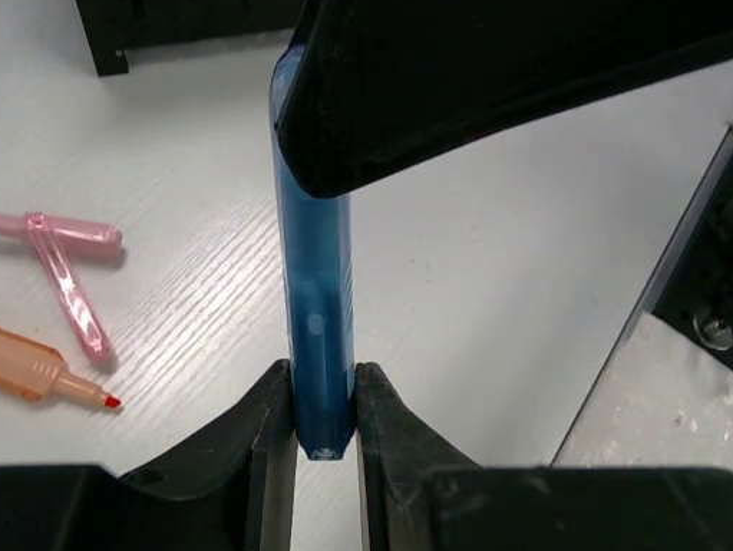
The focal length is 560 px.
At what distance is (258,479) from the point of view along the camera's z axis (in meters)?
0.070

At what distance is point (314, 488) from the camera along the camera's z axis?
0.882ft

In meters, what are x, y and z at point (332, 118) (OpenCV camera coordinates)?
(-0.005, -0.022, 0.081)

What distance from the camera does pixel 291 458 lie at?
0.088m

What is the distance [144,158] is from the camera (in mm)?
336

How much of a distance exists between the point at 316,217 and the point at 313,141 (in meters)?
0.027

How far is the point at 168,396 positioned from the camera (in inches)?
10.92

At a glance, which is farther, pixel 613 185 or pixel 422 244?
pixel 613 185

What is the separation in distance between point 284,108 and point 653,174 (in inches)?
15.88

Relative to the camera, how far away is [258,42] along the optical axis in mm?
395

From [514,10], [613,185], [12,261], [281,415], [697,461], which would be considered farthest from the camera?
[613,185]

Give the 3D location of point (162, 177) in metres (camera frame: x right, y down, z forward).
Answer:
(-0.121, -0.058, 0.333)

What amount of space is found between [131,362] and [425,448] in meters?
0.235

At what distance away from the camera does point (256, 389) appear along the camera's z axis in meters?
0.115

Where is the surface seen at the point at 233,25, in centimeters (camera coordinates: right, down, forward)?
(-8.5, -15.8, 36.1)

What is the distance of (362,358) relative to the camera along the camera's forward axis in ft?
1.012

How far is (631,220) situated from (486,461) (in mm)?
205

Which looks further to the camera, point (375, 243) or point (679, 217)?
point (679, 217)

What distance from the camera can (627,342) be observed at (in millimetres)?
347

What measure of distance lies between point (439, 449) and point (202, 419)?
0.720ft

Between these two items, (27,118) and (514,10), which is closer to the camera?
(514,10)

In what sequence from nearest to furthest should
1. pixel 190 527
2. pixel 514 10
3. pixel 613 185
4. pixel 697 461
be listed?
pixel 190 527 → pixel 514 10 → pixel 697 461 → pixel 613 185

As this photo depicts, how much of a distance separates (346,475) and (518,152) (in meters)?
0.361
